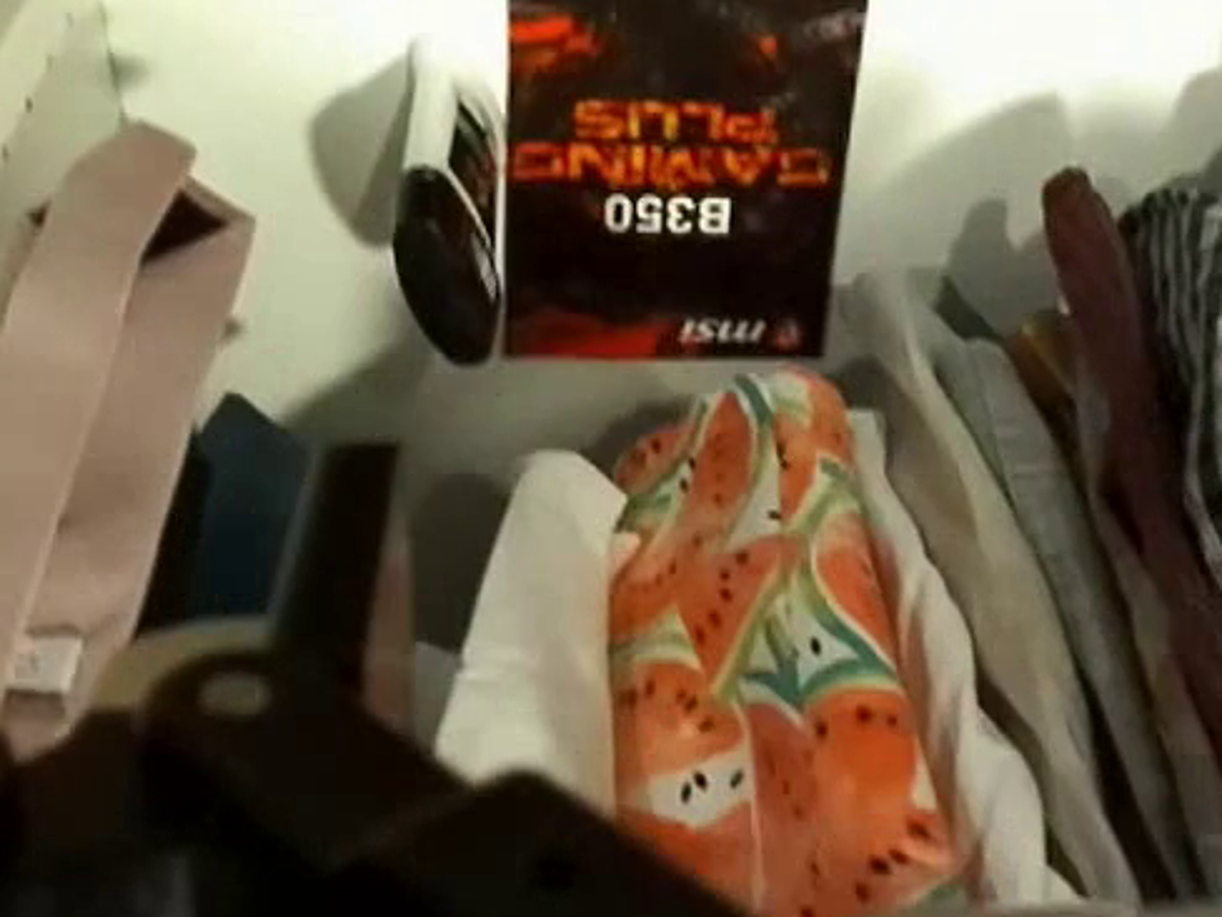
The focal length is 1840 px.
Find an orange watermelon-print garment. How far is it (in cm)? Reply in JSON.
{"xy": [775, 790], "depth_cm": 55.8}
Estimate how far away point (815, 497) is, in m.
0.63
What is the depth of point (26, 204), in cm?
62.0
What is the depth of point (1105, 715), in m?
0.54
